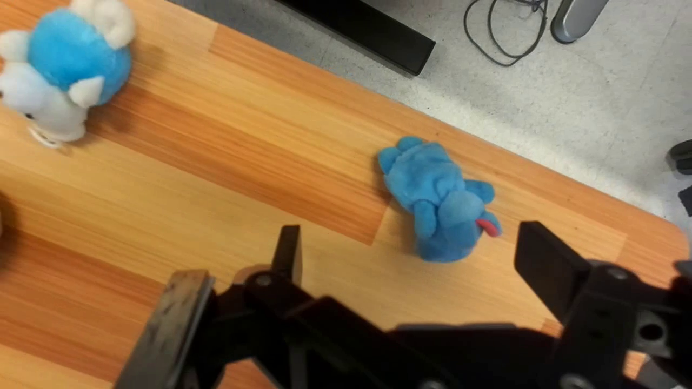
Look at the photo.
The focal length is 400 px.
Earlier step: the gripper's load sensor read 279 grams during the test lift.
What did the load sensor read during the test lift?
The load sensor read 279 grams during the test lift.

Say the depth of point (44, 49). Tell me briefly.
0.170 m, roughly.

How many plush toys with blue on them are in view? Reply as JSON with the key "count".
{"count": 2}

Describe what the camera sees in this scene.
A wooden table seen from above holds a small blue plush toy with a bit of pink near its head, and a white and blue plush toy sits at the upper left. The dark fingers of a gripper reach in from the bottom of the view. Beyond the table edge there is a grey floor with a black cable and some dark objects.

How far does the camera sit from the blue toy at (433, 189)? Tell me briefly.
0.201 m from the camera.

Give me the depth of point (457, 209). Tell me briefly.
Roughly 0.195 m.

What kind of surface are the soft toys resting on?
A wooden tabletop

